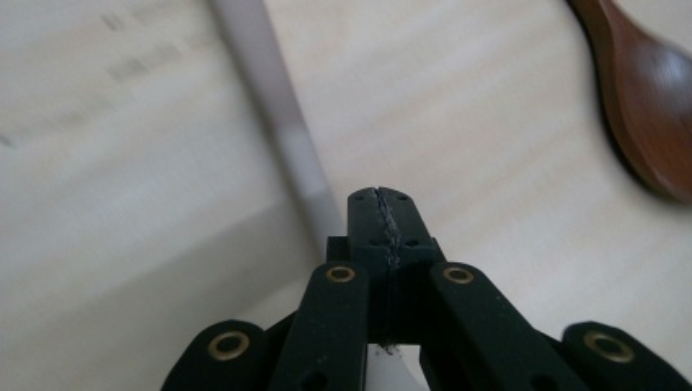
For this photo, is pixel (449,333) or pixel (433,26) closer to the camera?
pixel (449,333)
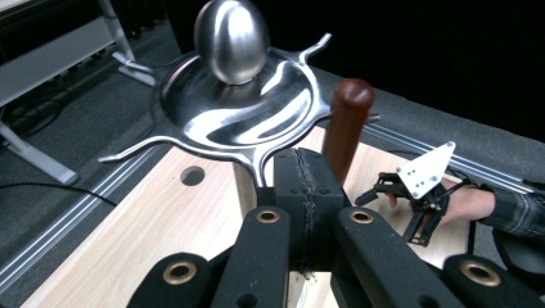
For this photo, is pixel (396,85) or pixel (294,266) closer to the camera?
pixel (294,266)
